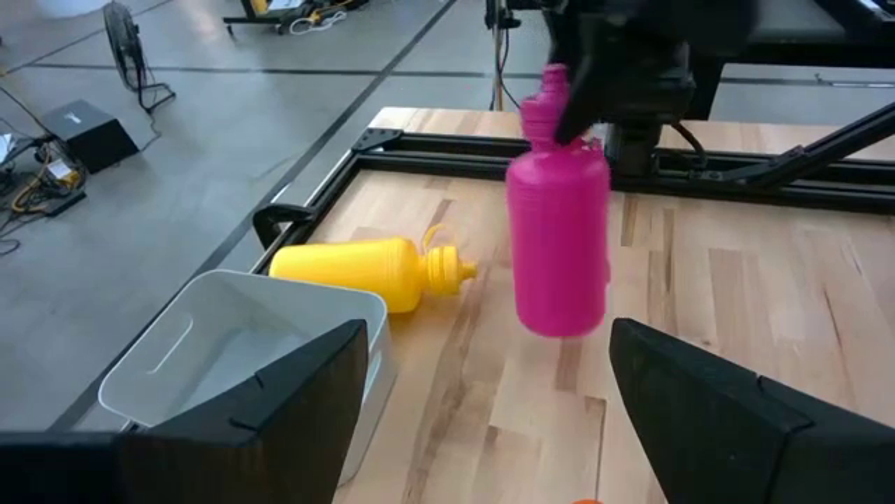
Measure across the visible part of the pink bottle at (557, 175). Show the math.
Actual size ≈ 19.8 cm
Edges: (557, 65), (557, 336)
Apparent size = 336 - 65 = 271 px
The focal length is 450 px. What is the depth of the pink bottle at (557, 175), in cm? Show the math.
Depth = focal length × actual size / apparent size = 450 × 19.8 / 271 = 32.9 cm
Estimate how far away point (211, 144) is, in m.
2.685
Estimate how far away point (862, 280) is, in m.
0.417
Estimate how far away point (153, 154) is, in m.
2.681
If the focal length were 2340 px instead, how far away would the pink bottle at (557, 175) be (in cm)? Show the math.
Depth = focal length × actual size / apparent size = 2340 × 19.8 / 271 = 171.0 cm
